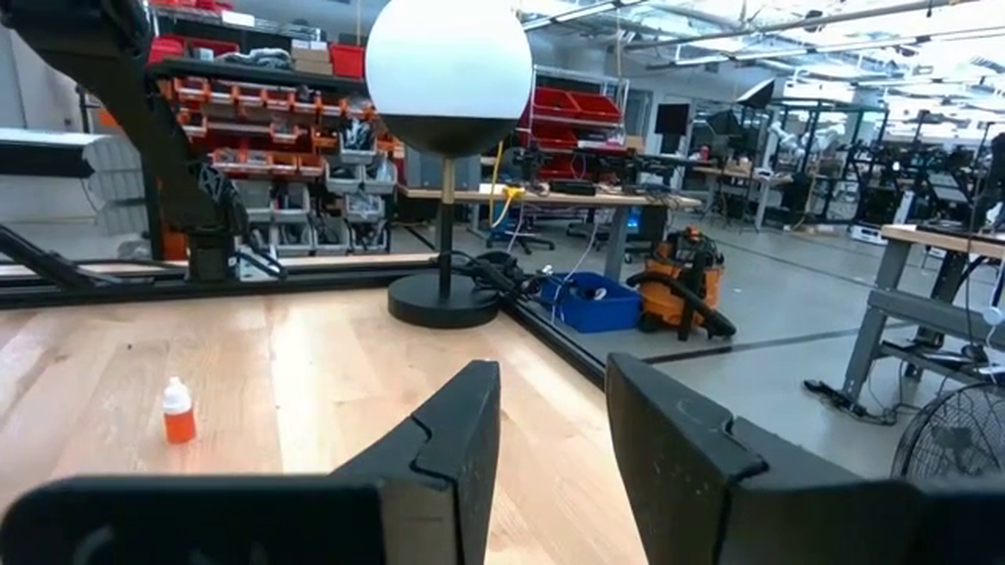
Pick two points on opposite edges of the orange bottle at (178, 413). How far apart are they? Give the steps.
True size ≈ 5.0 cm
Edges: (175, 377), (181, 442)
Apparent size = √((181 - 175)² + (442 - 377)²) = 65 px
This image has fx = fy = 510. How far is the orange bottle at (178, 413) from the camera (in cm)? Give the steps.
Depth = focal length · true size / apparent size = 510 · 5.0 / 65 = 39.2 cm
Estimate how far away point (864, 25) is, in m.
5.081
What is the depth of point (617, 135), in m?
4.224
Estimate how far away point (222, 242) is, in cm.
66.8
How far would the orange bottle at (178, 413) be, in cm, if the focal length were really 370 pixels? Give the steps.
Depth = focal length · true size / apparent size = 370 · 5.0 / 65 = 28.5 cm
